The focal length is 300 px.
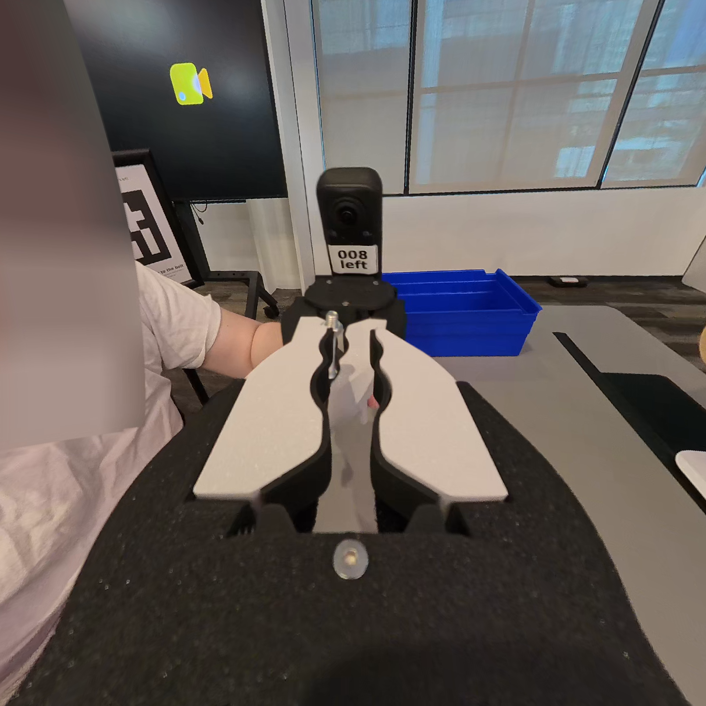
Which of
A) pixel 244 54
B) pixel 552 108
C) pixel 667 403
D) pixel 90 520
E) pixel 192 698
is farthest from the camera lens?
pixel 552 108

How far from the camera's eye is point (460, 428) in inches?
3.06

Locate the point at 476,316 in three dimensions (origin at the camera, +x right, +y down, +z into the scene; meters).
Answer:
(0.211, -0.062, 0.506)

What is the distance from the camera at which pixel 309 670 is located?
3.8 centimetres

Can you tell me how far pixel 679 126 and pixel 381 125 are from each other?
2.196 metres

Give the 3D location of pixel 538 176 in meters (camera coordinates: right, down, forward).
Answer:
(1.539, -1.466, 2.457)

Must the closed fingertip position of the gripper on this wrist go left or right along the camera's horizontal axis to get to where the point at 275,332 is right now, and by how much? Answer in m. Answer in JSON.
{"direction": "left", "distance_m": 0.120}

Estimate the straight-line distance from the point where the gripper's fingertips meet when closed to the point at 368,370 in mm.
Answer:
37

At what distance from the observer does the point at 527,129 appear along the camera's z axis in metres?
2.312

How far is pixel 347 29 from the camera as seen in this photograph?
213.2cm

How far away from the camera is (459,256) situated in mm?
2808

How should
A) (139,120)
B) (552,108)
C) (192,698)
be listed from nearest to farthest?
1. (192,698)
2. (139,120)
3. (552,108)

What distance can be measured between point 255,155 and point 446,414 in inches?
68.09

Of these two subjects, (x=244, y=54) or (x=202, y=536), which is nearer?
(x=202, y=536)

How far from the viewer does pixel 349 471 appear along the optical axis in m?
0.373

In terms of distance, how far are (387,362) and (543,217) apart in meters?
3.162

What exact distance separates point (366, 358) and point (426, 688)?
0.147 meters

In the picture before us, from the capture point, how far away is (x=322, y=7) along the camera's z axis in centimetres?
208.8

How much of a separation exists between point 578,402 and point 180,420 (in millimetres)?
599

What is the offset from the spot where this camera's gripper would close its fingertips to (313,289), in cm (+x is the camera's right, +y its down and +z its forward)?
(-3.2, -4.3, 10.0)

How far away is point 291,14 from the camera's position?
6.809 feet

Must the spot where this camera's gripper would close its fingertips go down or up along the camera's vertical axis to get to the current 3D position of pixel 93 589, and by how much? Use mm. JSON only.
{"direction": "down", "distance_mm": 48}

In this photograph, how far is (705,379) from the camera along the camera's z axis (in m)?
0.482

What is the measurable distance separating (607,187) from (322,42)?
2.503 meters

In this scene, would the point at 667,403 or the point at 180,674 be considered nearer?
the point at 180,674

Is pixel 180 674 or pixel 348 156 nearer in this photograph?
pixel 180 674

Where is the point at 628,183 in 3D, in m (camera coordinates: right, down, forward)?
(2.236, -1.374, 2.404)
